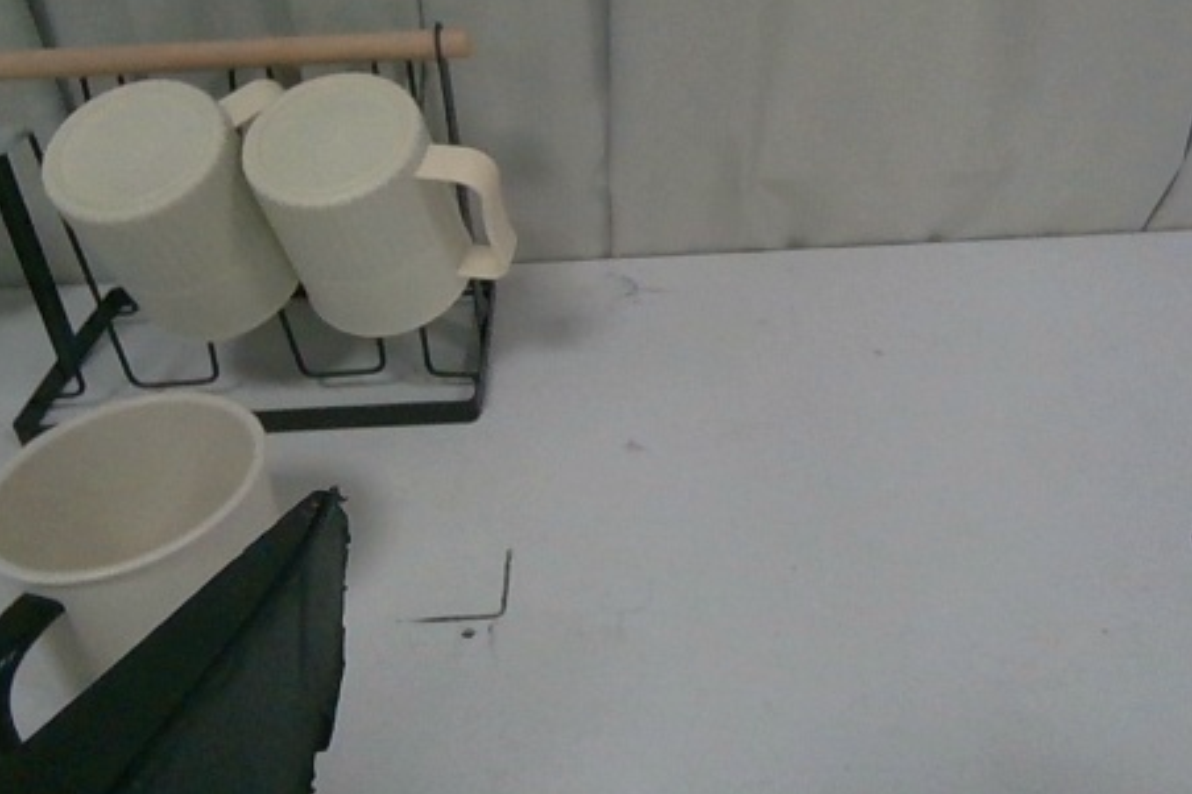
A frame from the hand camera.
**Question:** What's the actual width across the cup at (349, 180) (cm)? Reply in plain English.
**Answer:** Around 8.0 centimetres across.

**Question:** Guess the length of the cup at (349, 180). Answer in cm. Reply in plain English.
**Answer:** It's 11.8 centimetres long.

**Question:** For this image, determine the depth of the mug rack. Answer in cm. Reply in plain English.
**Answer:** Roughly 53.3 centimetres.

